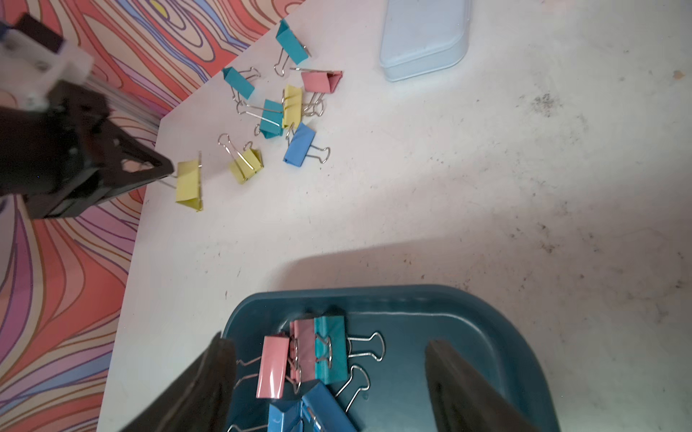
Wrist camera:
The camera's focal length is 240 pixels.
With the camera as the reference point, is the yellow clip at column 292, row 101 farther or closer than the blue clip at column 330, row 327?
=> Farther
Is the blue clip at column 330, row 327 too wide to be grasped by fingers that can open only to 0.01 m? Reply YES or NO.
=> YES
Measured from the camera's view, what's the offset of the yellow clip at column 292, row 101 from the pink clip at column 301, row 326 in left/right, up/down and forward/back?
=> 0.028 m left; 0.257 m up; 0.108 m forward
Looking at the picture, is the blue clip at column 330, row 327 down or up from the yellow clip at column 292, row 101? Just say which.
=> Down
